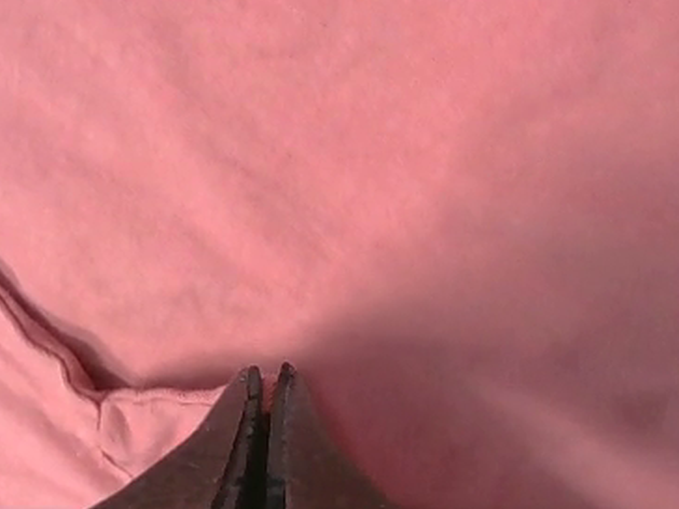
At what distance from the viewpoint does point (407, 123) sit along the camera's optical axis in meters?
0.15

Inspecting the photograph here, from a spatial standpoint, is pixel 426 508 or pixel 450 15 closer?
pixel 450 15

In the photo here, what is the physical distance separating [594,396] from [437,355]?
1.34 inches

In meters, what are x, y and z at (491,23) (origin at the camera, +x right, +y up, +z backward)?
(0.027, 0.042, -0.137)

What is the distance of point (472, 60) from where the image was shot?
140mm

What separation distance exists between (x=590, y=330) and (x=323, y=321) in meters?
0.06

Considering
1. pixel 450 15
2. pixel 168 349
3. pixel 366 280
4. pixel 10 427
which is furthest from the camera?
pixel 10 427

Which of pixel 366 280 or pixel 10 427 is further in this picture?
pixel 10 427

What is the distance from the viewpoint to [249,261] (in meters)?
0.17

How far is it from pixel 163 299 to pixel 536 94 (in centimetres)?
10.4

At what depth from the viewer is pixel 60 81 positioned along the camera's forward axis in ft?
0.57

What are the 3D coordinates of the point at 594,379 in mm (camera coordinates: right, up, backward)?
(54, -27, -156)

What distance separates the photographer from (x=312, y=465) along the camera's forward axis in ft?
0.30

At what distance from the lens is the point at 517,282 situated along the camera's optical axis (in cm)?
15.4

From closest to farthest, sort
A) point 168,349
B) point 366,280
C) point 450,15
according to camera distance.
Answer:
point 450,15
point 366,280
point 168,349

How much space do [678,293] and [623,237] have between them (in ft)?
0.05

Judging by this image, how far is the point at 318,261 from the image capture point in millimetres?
168

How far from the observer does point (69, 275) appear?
196 millimetres

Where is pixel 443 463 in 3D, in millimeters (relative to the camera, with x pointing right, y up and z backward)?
(25, -51, -177)

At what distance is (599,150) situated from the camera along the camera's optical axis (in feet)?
0.46

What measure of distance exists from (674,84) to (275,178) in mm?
80

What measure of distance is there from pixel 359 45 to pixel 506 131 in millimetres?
33

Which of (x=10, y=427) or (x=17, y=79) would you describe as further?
(x=10, y=427)
